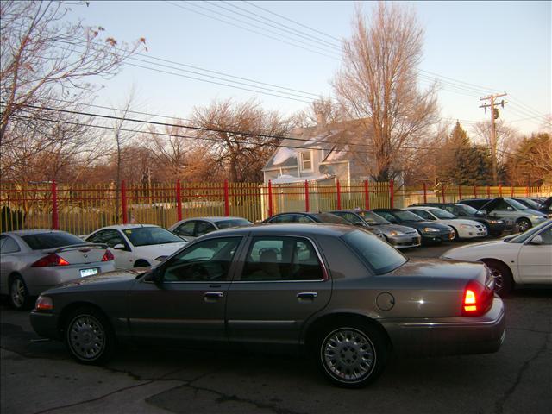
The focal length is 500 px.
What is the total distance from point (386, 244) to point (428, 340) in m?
1.53

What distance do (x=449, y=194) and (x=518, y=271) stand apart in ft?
97.0

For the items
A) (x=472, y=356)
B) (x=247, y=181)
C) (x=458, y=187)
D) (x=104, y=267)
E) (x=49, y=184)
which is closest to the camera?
(x=472, y=356)

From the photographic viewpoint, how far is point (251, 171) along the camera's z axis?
159 ft

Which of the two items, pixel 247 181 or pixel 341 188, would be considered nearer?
pixel 341 188

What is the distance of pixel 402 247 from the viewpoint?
52.2 ft

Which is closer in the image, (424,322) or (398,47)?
(424,322)

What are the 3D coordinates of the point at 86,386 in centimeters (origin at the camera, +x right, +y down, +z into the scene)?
(-191, 181, 504)

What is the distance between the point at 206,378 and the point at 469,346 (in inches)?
101

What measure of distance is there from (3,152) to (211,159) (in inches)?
1240

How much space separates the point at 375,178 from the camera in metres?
32.2

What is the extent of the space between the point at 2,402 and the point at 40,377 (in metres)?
0.61

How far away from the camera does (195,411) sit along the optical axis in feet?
14.1

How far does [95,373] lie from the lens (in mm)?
5418

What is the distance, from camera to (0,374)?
5570 millimetres

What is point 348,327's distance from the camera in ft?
15.1

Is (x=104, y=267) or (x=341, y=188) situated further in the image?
(x=341, y=188)

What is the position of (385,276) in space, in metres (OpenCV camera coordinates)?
(1.03, 0.65, 4.68)

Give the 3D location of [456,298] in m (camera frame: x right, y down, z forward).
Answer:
(1.60, 0.81, 4.44)

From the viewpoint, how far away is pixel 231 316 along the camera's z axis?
4980mm

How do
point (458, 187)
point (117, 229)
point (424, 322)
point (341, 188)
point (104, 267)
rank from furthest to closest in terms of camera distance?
point (458, 187) > point (341, 188) > point (117, 229) > point (104, 267) > point (424, 322)

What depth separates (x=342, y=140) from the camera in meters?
32.5

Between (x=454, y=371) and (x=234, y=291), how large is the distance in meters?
2.33
